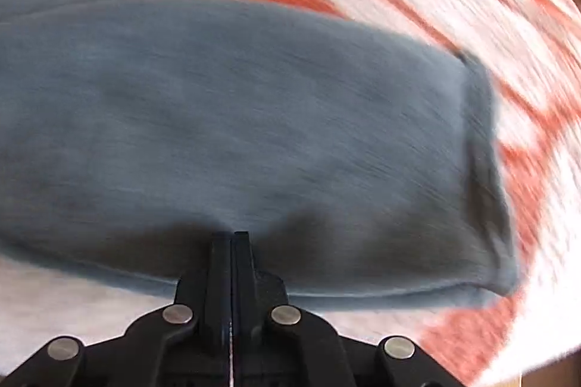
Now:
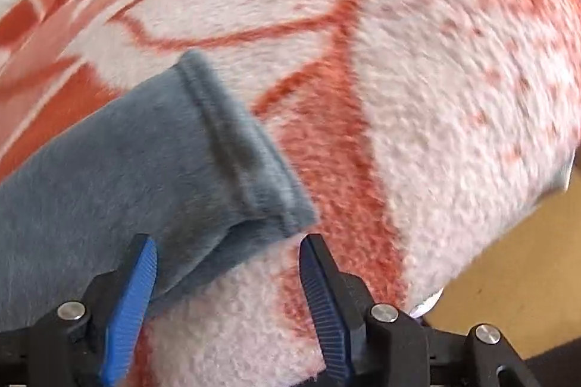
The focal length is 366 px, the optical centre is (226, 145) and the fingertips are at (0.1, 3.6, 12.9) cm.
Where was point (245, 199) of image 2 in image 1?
[500, 273]
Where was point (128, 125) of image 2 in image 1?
[395, 80]
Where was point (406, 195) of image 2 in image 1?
[526, 317]
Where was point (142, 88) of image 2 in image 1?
[424, 49]
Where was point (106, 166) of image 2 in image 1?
[334, 96]
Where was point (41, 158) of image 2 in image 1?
[244, 15]
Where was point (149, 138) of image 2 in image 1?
[406, 112]
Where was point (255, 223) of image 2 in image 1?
[474, 289]
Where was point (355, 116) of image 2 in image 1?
[534, 227]
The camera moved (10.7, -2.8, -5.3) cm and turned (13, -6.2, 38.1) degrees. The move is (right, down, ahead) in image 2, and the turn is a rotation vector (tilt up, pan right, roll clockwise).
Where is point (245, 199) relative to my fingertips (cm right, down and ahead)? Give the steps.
Match in image 1: (500, 273)
Lens distortion: too large to triangulate
Estimated depth: about 14.0 cm
Right of the camera = (x - centre x) * depth / focal length = (245 - 226) * 14.0 / 366 = 0.7 cm
Down from the camera = (y - centre y) * depth / focal length = (199 - 145) * 14.0 / 366 = 2.1 cm
Offset = (right, down, depth) - fingertips = (0.7, 2.1, 14.0) - (0.1, 3.6, 12.9) = (0.6, -1.5, 1.1) cm
Would the fingertips close on that exact spot? maybe
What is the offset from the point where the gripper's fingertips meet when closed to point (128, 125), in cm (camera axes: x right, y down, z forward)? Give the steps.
Match in image 1: (395, 80)
Lens distortion: large, but it has little effect on this depth
Corrected for the turn = (395, 80) rotated by (-13, 6.2, -38.1) degrees = (382, 54)
Disparity in x = 382 - 128 = 254 px
Pixels from centre = 382 - 226 = 156 px
Depth = (focal length * move right - pixels from centre * move ahead) / disparity = (366 * 10.7 - 156 * (-5.3)) / 254 = (3916.2 - (-826.8)) / 254 = 4743 / 254 = 18.7 cm
Right of the camera = (x - centre x) * depth / focal length = (128 - 226) * 18.7 / 366 = -5.0 cm
Down from the camera = (y - centre y) * depth / focal length = (125 - 145) * 18.7 / 366 = -1.0 cm
Offset = (right, down, depth) - fingertips = (-5.0, -1.0, 18.7) - (0.1, 3.6, 12.9) = (-5.1, -4.6, 5.8) cm
Would the fingertips close on that exact spot? no
